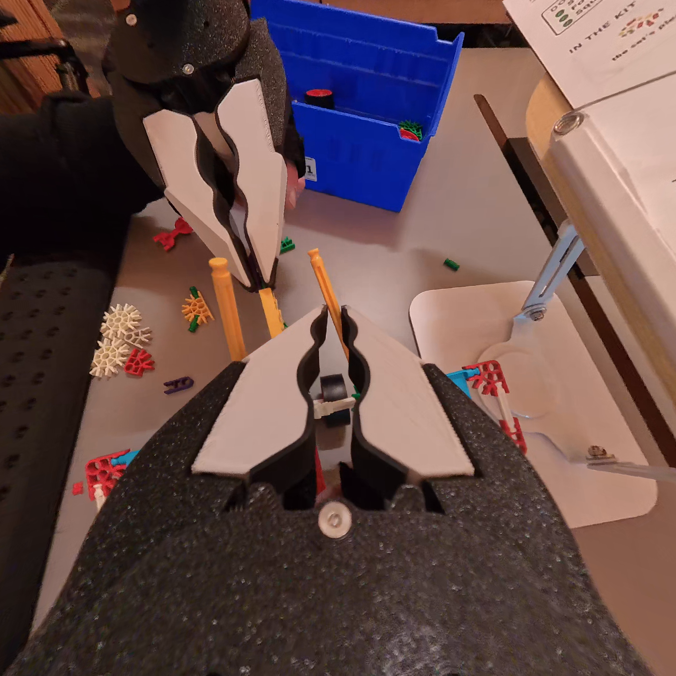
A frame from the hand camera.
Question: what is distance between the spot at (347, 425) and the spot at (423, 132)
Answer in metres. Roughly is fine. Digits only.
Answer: 0.44

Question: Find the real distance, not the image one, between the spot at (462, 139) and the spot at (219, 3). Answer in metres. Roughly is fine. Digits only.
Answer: 0.40

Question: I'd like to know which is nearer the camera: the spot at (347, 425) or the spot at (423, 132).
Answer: spot at (347, 425)

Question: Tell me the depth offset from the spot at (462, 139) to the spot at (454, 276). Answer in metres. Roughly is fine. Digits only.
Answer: -0.10

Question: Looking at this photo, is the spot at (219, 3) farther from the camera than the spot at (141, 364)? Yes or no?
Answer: no

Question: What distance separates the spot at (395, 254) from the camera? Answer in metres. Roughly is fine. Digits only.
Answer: 0.33

